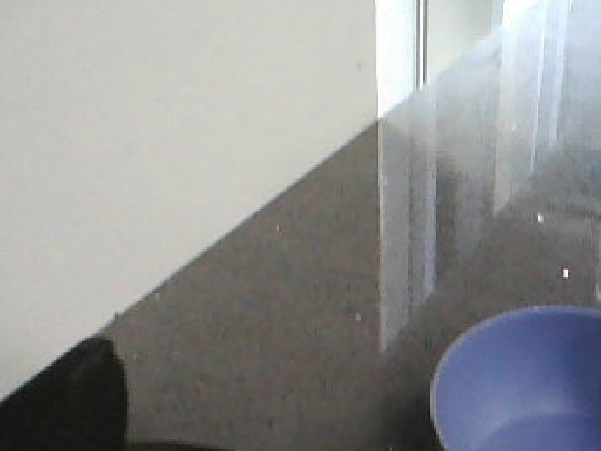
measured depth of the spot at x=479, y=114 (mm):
840
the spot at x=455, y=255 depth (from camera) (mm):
642
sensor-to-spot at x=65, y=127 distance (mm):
516
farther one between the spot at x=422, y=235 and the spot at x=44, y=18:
spot at x=422, y=235
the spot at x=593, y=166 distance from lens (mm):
742
